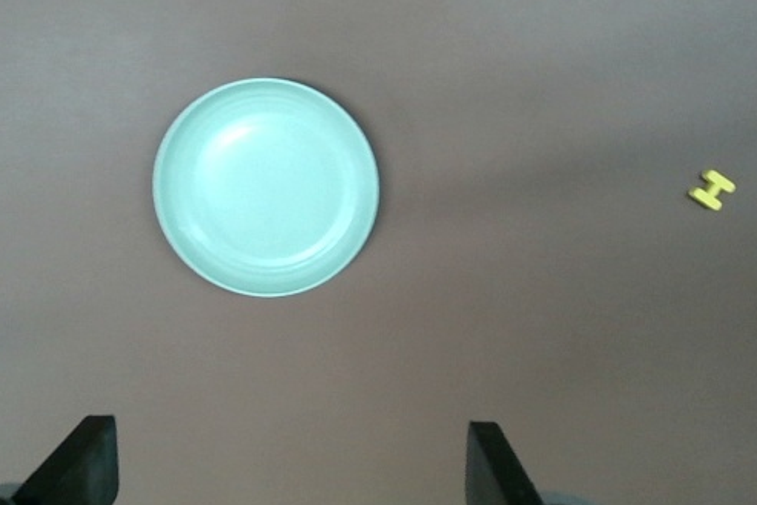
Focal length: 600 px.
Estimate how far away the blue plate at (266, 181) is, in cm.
53.6
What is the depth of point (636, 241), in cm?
58.7
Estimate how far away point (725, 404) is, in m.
0.636
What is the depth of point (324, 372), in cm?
60.7
